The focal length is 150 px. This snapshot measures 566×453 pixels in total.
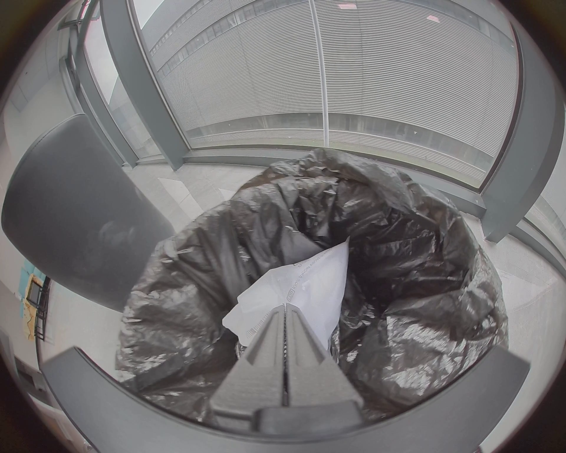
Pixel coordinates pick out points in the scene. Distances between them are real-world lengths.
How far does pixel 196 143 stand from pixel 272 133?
1.623 feet

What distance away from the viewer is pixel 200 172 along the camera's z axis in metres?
0.649

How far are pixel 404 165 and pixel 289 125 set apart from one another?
397 mm

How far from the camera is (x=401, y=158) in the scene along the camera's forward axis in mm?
366

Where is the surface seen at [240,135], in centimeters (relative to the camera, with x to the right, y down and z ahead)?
(-18.0, -39.0, 58.1)

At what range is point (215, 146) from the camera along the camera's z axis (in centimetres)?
67.5

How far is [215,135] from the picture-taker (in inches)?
24.63

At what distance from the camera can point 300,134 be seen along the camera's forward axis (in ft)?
1.566

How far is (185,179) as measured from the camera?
2.114 feet

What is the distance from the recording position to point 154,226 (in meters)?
0.296

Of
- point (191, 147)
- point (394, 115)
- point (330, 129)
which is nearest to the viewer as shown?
point (394, 115)

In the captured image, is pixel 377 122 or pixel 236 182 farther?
pixel 236 182

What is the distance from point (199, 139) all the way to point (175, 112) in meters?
0.209

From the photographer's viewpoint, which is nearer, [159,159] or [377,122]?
[377,122]

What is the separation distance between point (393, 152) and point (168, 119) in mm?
1027

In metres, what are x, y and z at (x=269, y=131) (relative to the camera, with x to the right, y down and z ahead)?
(-0.048, -0.358, 0.516)

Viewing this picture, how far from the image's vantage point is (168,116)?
22.74 inches

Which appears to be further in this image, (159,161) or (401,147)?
(159,161)

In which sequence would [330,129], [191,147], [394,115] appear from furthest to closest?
1. [191,147]
2. [330,129]
3. [394,115]

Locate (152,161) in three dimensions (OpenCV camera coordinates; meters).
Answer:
(-1.172, -0.588, 1.045)

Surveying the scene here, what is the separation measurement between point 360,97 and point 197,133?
0.754 metres

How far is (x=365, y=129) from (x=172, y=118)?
91.3 cm

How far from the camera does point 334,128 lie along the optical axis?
1.335 ft
